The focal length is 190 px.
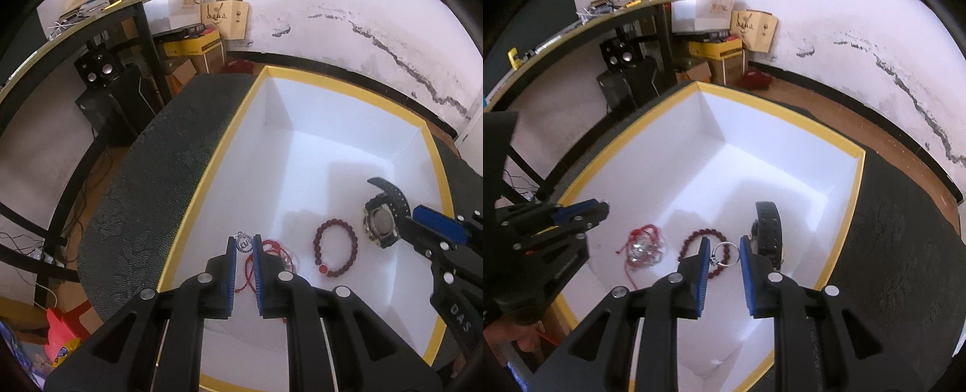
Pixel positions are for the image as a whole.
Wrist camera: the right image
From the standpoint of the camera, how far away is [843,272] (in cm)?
19.5

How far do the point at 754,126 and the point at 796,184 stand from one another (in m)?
0.10

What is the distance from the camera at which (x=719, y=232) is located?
226 mm

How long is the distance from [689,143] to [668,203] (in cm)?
10.7

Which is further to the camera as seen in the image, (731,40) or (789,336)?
(731,40)

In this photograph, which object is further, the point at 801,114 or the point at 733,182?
the point at 801,114

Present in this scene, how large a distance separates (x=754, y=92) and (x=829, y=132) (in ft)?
3.96

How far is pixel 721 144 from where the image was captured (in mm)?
297

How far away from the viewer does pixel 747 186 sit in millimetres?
258

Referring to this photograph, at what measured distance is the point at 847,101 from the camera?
105.0cm

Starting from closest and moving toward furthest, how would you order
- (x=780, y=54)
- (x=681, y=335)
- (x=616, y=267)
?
(x=681, y=335), (x=616, y=267), (x=780, y=54)

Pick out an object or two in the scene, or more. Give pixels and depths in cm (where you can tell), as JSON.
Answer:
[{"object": "black watch", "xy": [768, 228], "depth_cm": 16.6}, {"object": "red cord bracelet", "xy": [642, 247]}, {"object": "dark textured tabletop", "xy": [890, 256]}, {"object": "dark red bead bracelet", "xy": [694, 238]}, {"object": "cracked white wall", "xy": [860, 45]}, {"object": "silver ring", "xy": [724, 256]}]

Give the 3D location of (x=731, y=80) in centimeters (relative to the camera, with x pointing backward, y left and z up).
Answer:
(-113.1, -3.9, 83.3)

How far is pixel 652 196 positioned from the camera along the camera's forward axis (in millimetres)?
257

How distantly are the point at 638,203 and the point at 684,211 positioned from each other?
75 millimetres

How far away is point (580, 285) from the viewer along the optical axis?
185mm

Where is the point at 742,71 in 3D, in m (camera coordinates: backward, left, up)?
(-1.144, -0.122, 0.944)

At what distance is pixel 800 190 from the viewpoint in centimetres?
25.1
